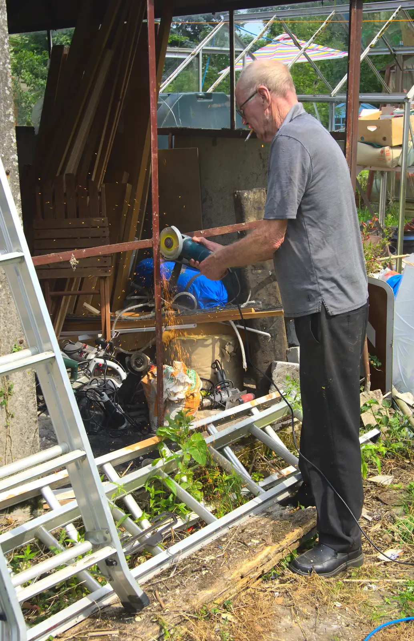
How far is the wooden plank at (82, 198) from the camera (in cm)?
517.6
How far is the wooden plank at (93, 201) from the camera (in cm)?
517.2
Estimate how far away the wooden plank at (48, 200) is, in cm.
512.5
